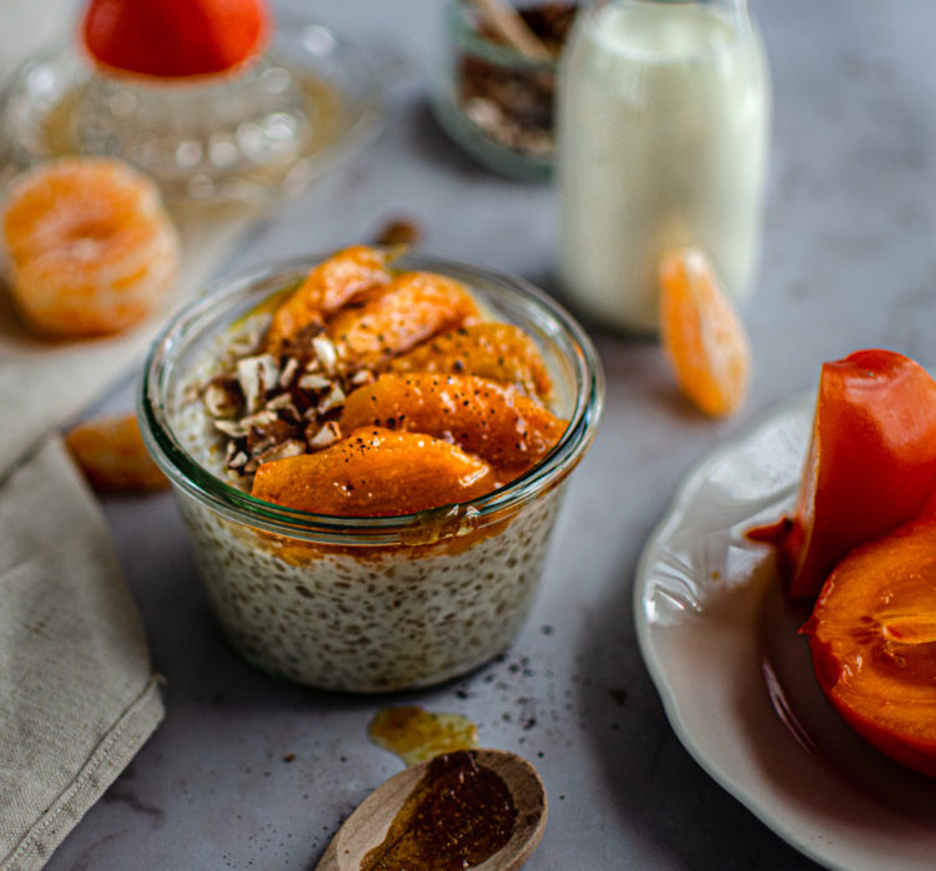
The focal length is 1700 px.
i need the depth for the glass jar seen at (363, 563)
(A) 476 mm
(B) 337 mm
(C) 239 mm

(B)

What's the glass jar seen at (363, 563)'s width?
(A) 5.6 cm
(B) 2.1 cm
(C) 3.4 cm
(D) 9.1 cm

(D)

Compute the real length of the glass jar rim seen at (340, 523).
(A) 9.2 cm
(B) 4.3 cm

(A)

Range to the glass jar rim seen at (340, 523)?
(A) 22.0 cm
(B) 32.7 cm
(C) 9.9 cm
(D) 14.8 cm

(B)

